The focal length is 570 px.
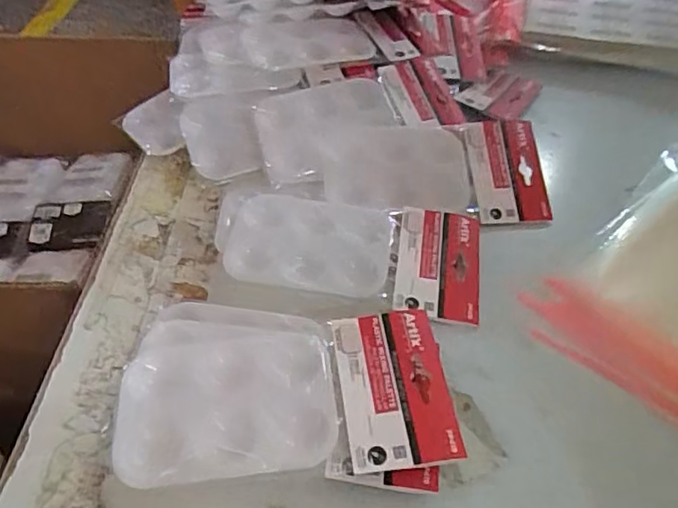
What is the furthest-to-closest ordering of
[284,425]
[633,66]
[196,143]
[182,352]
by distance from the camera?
1. [633,66]
2. [196,143]
3. [182,352]
4. [284,425]

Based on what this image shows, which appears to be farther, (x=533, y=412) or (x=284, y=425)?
(x=533, y=412)

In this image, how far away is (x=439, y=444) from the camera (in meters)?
0.320

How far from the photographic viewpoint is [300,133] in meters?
0.516

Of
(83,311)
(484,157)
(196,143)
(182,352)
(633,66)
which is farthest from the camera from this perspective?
(633,66)

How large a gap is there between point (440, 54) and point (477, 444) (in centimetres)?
39.6

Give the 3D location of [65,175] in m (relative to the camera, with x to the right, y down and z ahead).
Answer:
(-0.379, -0.109, 0.803)

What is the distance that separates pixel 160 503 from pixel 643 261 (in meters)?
0.387

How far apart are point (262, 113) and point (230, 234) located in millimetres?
128

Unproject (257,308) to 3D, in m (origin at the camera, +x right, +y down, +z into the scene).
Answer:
(-0.058, 0.039, 0.412)

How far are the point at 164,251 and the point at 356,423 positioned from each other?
0.760ft

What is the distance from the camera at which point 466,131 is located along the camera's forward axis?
0.511m

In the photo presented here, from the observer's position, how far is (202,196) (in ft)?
1.697

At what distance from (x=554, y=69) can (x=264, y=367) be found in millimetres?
476

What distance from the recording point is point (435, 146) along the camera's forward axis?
1.627 ft

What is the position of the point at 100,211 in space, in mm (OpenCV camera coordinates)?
(-312, -56, 758)

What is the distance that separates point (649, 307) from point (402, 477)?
22.9cm

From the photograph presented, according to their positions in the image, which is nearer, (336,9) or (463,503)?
(463,503)

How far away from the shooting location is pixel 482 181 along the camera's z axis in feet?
1.602

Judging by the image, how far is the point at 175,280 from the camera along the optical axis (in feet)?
1.478

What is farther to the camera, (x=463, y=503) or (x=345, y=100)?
(x=345, y=100)

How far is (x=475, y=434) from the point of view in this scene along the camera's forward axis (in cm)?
35.6

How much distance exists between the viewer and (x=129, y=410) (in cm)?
33.7
